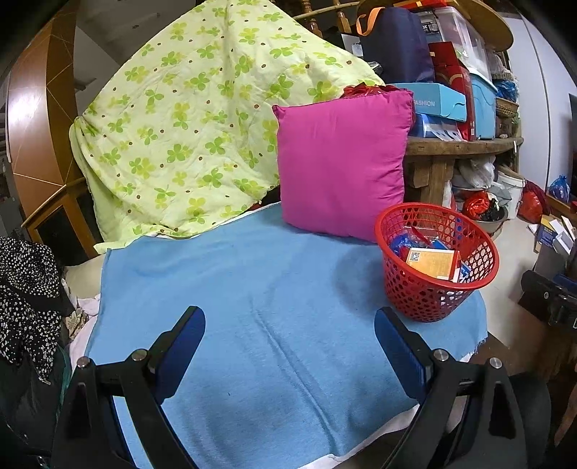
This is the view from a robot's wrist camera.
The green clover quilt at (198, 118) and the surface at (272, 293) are 0.929 metres apart.
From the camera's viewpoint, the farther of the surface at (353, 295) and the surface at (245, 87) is the surface at (245, 87).
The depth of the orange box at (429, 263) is 0.267 metres.
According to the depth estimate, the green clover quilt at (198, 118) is 0.882 metres from the camera.
